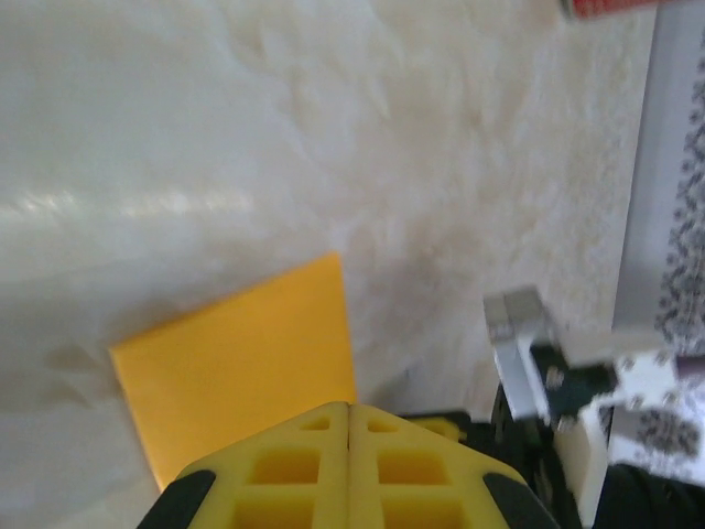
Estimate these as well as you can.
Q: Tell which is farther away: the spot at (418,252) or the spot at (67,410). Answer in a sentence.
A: Comparing the spot at (67,410) and the spot at (418,252), the more distant object is the spot at (418,252).
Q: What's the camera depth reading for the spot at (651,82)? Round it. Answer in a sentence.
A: The spot at (651,82) lies at roughly 55 cm from the camera.
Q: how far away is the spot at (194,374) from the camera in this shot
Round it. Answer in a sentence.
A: The depth of the spot at (194,374) is 15 cm.
